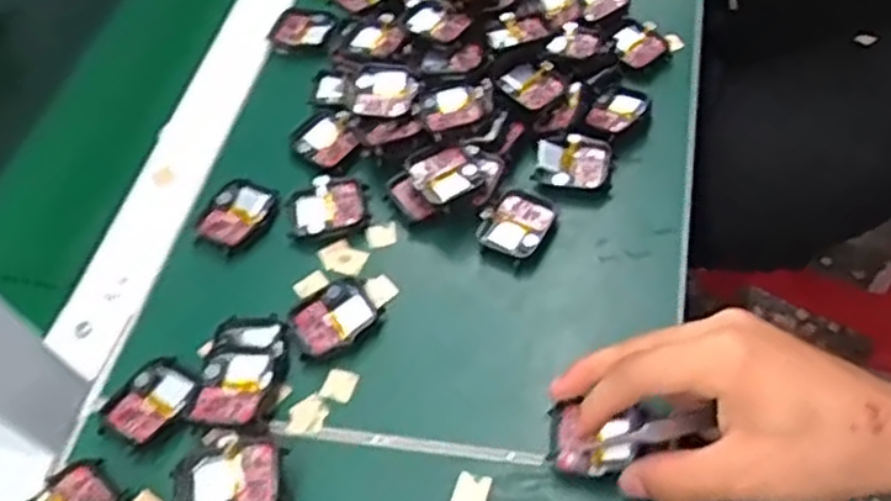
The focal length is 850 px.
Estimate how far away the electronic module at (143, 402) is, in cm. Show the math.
Edges: (117, 436), (184, 369)
Actual span ~ 4.8 cm
Span in the image = sqrt((184 - 117)**2 + (436 - 369)**2) = 95 px
Distance from the camera = focal length * actual span / span in the image = 850 * 4.8 / 95 = 42.9 cm
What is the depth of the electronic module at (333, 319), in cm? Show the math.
Edges: (297, 348), (372, 301)
Actual span ~ 4.8 cm
Span in the image = sqrt((372 - 297)**2 + (348 - 301)**2) = 89 px
Distance from the camera = focal length * actual span / span in the image = 850 * 4.8 / 89 = 45.8 cm
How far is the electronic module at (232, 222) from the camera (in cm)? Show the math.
Edges: (253, 182), (218, 249)
Actual span ~ 4.5 cm
Span in the image = sqrt((253 - 218)**2 + (249 - 182)**2) = 76 px
Distance from the camera = focal length * actual span / span in the image = 850 * 4.5 / 76 = 50.3 cm
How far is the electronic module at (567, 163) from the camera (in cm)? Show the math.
Edges: (535, 163), (613, 163)
Actual span ~ 4.7 cm
Span in the image = 613 - 535 = 78 px
Distance from the camera = focal length * actual span / span in the image = 850 * 4.7 / 78 = 51.2 cm
